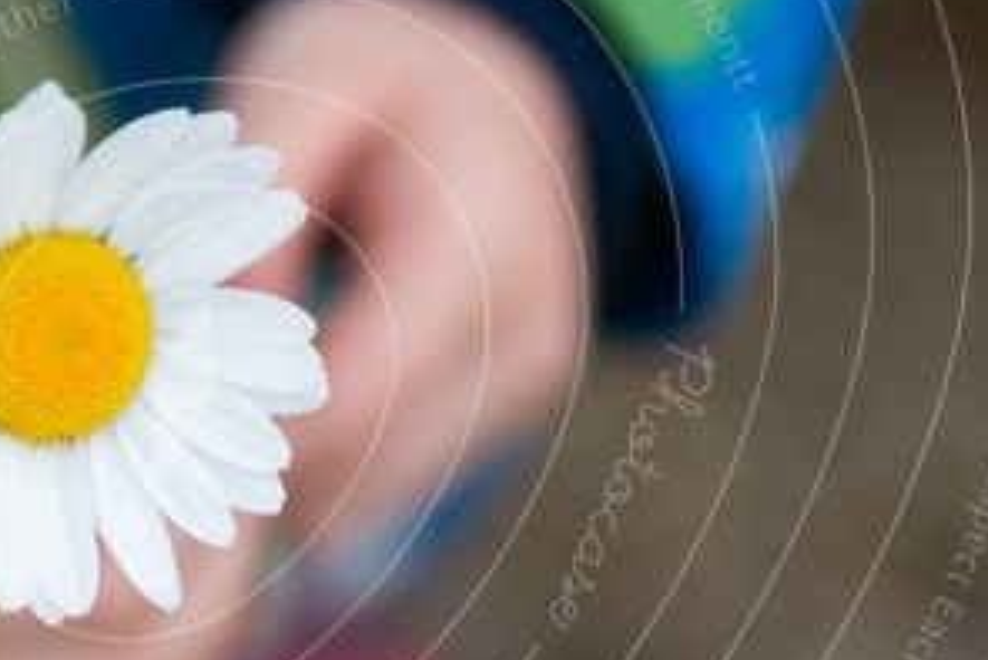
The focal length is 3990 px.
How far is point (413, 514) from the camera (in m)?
0.42
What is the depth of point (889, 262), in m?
0.45
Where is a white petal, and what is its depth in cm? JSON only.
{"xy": [132, 524], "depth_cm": 38.4}
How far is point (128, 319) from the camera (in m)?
0.38
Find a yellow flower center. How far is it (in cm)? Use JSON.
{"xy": [51, 336], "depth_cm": 38.5}
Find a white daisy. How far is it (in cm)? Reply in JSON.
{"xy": [88, 353], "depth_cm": 38.5}
